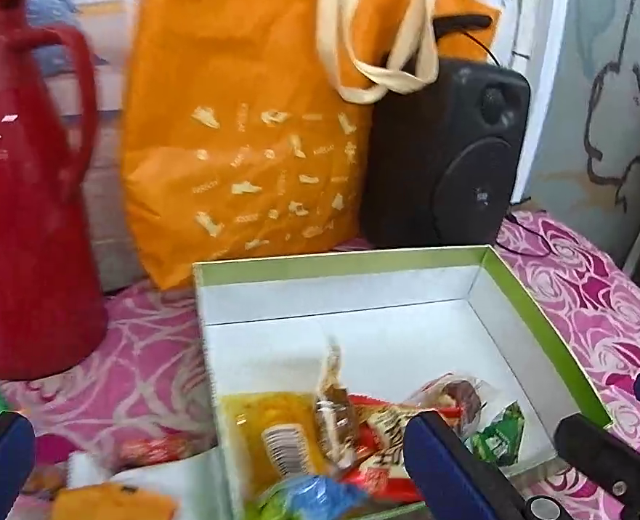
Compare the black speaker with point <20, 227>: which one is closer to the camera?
Point <20, 227>

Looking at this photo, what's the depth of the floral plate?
Not visible

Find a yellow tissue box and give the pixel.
Yellow tissue box not found

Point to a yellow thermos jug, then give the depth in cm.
No yellow thermos jug visible

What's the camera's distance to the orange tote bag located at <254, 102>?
Approx. 33.3 cm

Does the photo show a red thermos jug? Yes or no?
Yes

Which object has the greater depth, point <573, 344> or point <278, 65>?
Point <573, 344>

